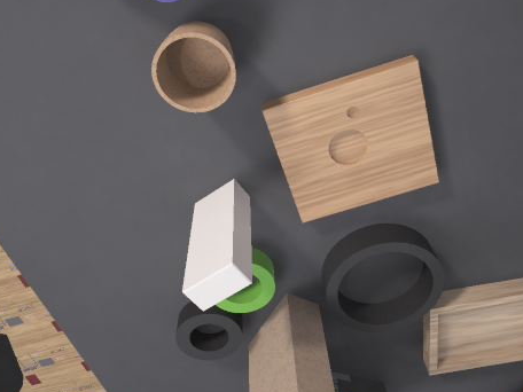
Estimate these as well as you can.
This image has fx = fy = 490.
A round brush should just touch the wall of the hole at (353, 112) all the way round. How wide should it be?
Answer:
approx. 8 mm
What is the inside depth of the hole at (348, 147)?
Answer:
approx. 4 mm
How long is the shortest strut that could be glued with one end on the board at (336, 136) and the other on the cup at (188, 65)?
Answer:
approx. 29 mm
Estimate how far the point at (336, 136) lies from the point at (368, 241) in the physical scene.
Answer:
approx. 88 mm
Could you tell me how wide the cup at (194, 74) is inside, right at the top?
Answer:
approx. 41 mm
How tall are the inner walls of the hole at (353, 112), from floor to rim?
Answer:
approx. 3 mm
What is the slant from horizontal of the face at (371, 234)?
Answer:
approx. 90 degrees
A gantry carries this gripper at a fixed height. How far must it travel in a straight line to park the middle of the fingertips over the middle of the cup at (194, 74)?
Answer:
approx. 39 mm
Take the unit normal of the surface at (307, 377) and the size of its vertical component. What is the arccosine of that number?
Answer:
approx. 90 degrees
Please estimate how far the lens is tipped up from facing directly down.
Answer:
approx. 33 degrees
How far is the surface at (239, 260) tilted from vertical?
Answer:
approx. 1 degree
